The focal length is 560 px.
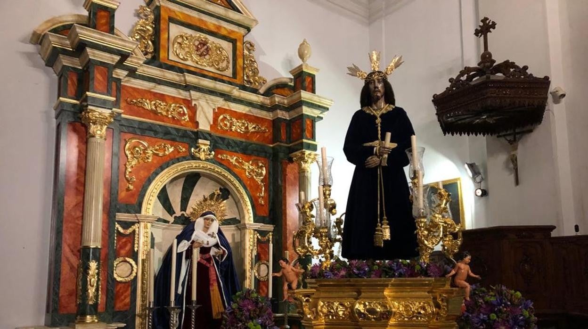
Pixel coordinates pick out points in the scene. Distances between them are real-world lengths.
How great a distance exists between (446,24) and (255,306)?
6.09 m

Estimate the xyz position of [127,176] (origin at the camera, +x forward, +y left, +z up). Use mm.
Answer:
(6539, 1954, -146)

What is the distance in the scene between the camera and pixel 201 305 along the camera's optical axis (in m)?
6.20

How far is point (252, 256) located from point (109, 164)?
7.27 feet

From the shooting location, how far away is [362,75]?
4258mm

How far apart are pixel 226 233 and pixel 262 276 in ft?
2.51

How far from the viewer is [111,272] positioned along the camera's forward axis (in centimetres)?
611

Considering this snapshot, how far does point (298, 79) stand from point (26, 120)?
3.68 metres

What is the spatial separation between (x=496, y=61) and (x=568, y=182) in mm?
2038

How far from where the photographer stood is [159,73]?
6945mm

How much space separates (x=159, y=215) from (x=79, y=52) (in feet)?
7.14

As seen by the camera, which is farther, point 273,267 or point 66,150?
point 273,267

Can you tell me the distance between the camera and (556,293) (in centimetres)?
674

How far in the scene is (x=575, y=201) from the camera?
7227 millimetres

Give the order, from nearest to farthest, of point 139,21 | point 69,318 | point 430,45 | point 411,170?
point 411,170 → point 69,318 → point 139,21 → point 430,45

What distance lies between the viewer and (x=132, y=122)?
670 centimetres

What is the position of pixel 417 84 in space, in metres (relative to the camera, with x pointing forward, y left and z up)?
(9.37, -2.08, 1.35)

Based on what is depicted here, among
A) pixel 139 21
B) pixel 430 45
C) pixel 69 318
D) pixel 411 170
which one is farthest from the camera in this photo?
pixel 430 45

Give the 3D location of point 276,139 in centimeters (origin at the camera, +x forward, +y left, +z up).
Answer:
(798, 25, 36)

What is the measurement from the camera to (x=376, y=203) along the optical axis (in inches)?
156

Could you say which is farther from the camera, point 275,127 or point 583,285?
point 275,127

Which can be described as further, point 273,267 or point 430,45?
point 430,45

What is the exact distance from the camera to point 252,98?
307 inches
